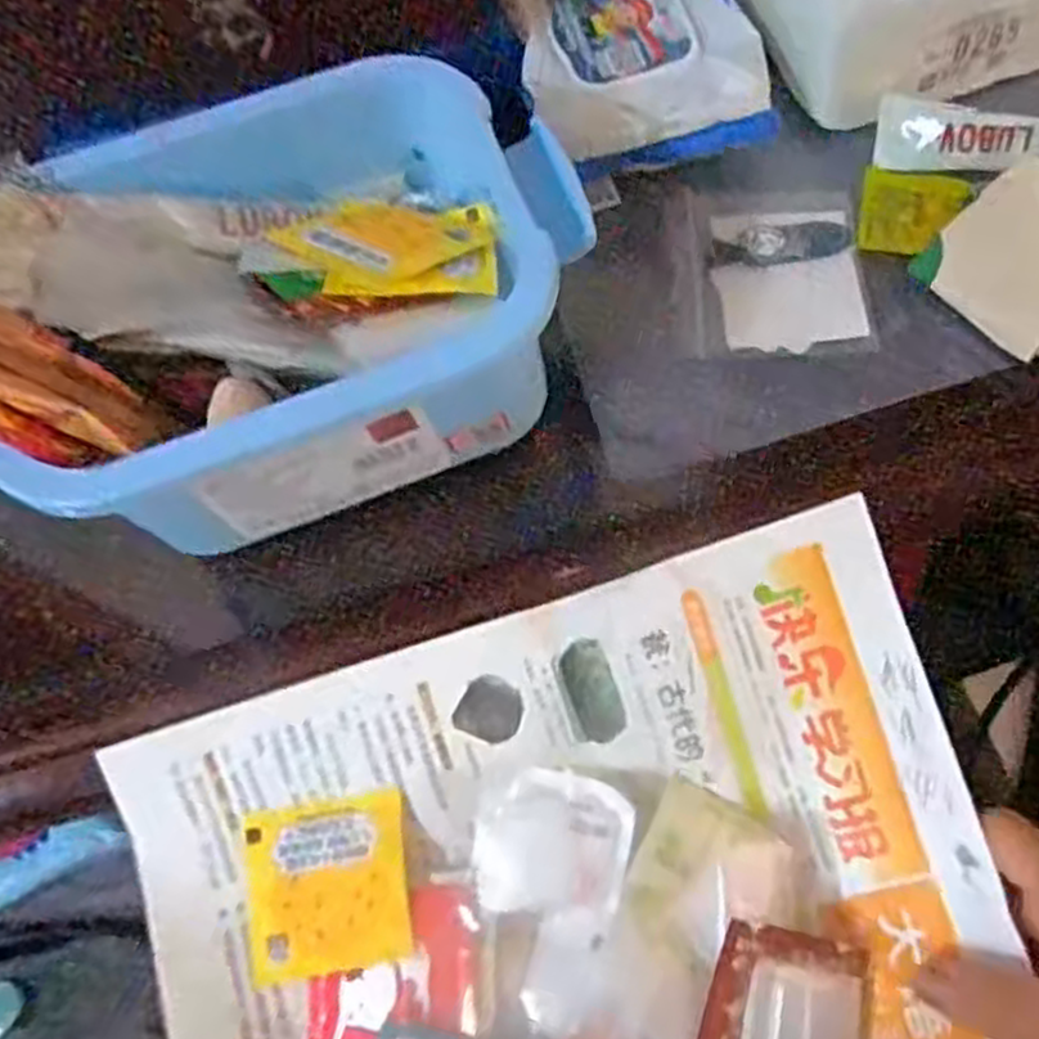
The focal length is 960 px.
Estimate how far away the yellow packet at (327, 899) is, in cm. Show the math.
Endpoints: (327, 799), (327, 976)
Actual span ≈ 7.1 cm
Apparent span = 976 − 799 = 177 px
Depth = focal length × actual span ÷ apparent span = 960 × 7.1 ÷ 177 = 38.5 cm
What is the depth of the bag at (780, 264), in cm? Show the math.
Endpoints: (689, 274), (861, 274)
Actual span ≈ 7.8 cm
Apparent span = 861 − 689 = 172 px
Depth = focal length × actual span ÷ apparent span = 960 × 7.8 ÷ 172 = 43.5 cm
